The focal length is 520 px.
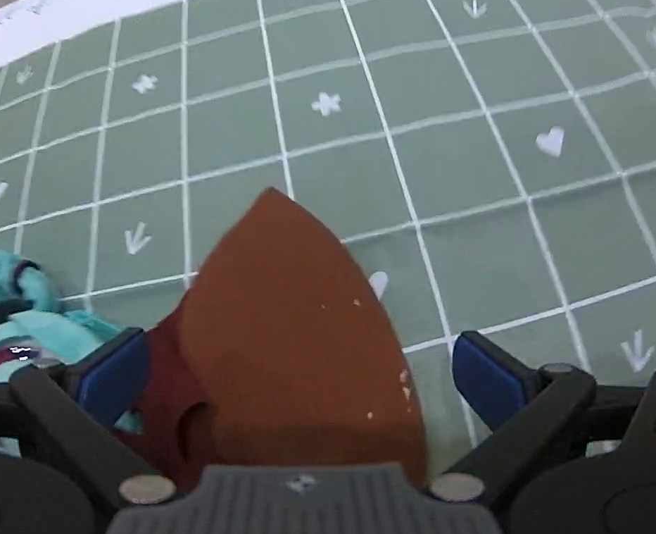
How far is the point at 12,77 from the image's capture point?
0.977 feet

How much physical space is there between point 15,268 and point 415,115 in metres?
0.194

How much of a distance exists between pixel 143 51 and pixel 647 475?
1.030 ft

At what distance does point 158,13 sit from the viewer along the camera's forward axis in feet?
0.976

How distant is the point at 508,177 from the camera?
212 mm

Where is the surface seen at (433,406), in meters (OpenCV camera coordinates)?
(0.037, 0.049, 0.178)

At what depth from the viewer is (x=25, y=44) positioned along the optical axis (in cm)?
31.2

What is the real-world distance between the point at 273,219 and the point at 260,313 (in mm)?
40

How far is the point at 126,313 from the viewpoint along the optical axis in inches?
8.31

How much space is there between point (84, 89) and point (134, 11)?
0.071 metres

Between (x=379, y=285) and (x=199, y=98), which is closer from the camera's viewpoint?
(x=379, y=285)

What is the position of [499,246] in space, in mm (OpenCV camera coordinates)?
(67, -7, 200)

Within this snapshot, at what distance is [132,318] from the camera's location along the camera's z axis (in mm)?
210

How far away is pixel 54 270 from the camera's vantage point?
225mm

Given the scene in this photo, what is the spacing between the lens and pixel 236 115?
248 mm

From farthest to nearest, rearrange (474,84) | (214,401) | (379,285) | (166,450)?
(474,84), (379,285), (214,401), (166,450)

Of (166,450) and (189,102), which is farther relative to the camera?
(189,102)

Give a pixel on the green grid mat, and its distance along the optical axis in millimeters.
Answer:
(453,90), 235 millimeters

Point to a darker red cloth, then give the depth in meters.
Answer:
(172, 393), 0.167 meters
